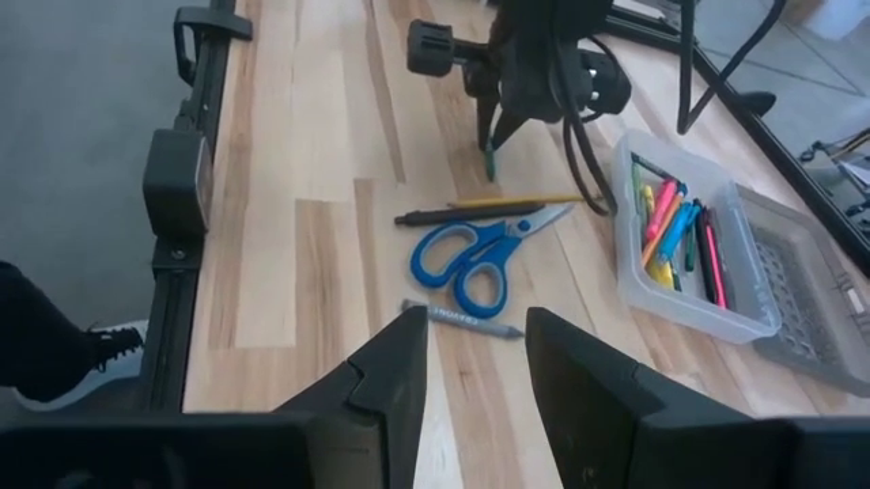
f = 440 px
Input: For the bright blue clip pen seen at 684,218, the stationary target, which direction must the grey pen seen at 442,314 be moved horizontally in the image?
Output: right
Input: The grey pen seen at 442,314 is staying where it is; to get the bright blue clip pen seen at 684,218 there, must it go farther from the camera or closer to it?
Output: closer
Input: Up or down: where is the blue-handled scissors seen at 494,239 in the image relative to the grey pen seen at 442,314?
Output: up
Input: Name the horizontal side of the blue-handled scissors seen at 494,239, as seen in the picture, where the gripper is.
Output: left
Input: To bring the grey pen seen at 442,314 over to the bright blue clip pen seen at 684,218, does the robot need to move it down or up in the image?
Output: up
